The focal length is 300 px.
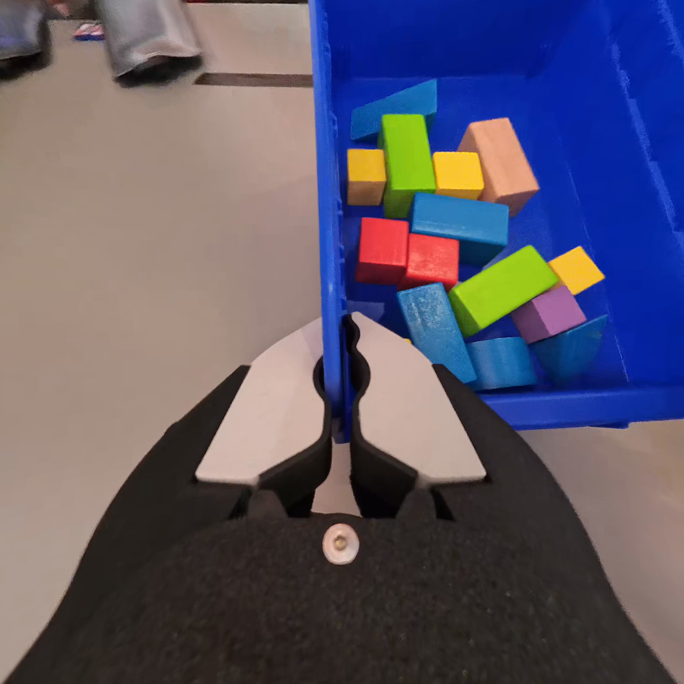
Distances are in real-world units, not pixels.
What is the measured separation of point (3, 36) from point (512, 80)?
687mm

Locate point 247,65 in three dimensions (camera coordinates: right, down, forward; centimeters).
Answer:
(-11.9, -35.0, 37.1)

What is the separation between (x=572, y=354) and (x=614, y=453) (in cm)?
10.0

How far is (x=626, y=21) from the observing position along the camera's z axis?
17.8cm

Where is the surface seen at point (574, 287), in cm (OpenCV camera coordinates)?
(14.2, -3.3, 17.8)

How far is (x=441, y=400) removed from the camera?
0.268 feet

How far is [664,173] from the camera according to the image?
6.54 inches

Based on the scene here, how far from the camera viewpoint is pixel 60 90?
1.313 feet

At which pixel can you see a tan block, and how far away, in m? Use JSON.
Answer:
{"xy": [498, 165], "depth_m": 0.191}

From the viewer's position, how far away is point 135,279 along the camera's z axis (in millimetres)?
273

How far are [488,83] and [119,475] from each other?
42.3 cm

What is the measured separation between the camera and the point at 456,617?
0.137 feet

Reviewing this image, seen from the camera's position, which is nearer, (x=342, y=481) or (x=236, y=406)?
(x=236, y=406)

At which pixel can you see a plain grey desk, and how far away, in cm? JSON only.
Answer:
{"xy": [145, 252], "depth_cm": 28.2}

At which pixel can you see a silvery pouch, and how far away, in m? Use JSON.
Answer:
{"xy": [145, 31], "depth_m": 0.368}

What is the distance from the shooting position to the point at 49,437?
0.750 ft

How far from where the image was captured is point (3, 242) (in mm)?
300

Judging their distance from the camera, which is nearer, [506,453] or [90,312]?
[506,453]

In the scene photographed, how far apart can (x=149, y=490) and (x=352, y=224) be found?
19.8 centimetres
